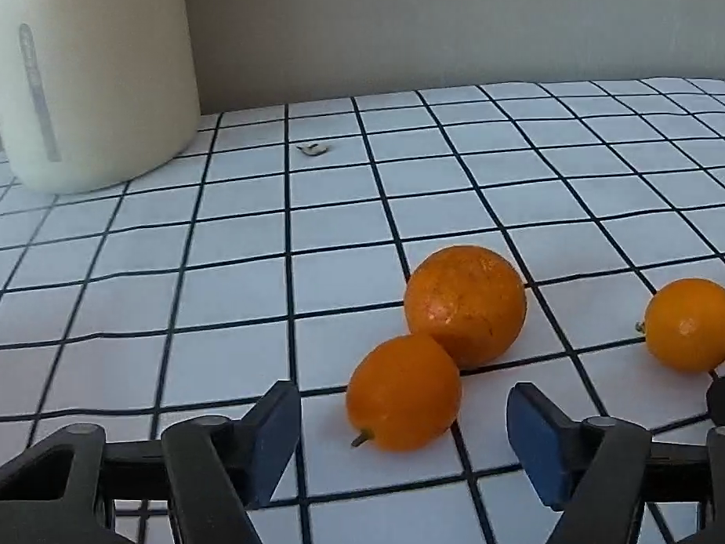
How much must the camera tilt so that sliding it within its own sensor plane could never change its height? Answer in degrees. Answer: 53
